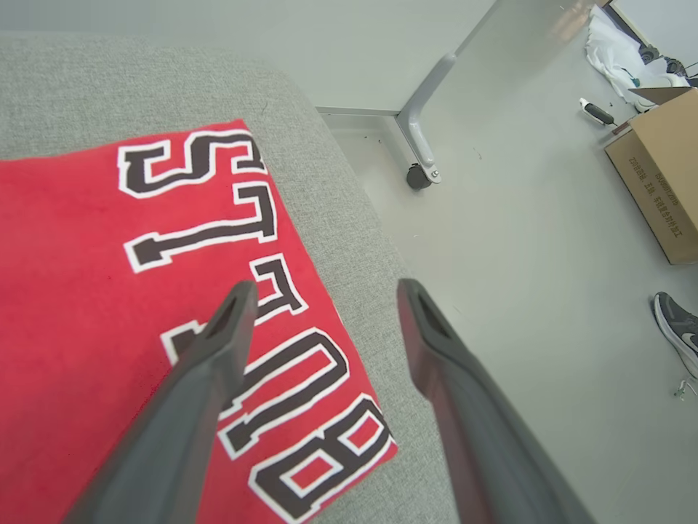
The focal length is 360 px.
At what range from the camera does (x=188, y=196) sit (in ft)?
0.445

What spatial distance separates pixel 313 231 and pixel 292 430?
0.475 ft

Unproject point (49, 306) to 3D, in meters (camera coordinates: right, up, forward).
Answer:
(-0.086, -0.013, 0.094)

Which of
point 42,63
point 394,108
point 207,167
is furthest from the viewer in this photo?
point 394,108

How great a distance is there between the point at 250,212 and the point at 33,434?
10.0 cm

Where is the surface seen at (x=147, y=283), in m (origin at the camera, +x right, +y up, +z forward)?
(-0.065, -0.007, 0.111)

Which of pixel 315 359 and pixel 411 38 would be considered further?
pixel 411 38

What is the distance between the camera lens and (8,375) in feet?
0.273

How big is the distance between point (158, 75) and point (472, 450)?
0.284 meters

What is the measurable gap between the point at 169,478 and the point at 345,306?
0.572ft

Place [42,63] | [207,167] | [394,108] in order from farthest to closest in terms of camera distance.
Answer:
[394,108] > [42,63] > [207,167]

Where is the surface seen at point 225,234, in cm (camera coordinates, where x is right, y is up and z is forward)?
(-4.8, 1.1, 13.6)

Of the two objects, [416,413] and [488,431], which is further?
[416,413]

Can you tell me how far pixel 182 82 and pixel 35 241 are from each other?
0.627ft

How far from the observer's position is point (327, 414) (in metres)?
0.127

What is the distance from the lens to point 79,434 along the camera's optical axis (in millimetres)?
89

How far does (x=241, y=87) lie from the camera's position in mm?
270

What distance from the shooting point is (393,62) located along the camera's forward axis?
2.255 ft

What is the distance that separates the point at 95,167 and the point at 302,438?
123mm

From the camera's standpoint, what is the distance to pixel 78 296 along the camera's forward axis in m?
0.098

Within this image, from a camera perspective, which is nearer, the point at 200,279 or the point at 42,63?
the point at 200,279

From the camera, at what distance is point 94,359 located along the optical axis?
0.095m

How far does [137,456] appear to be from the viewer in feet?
0.192
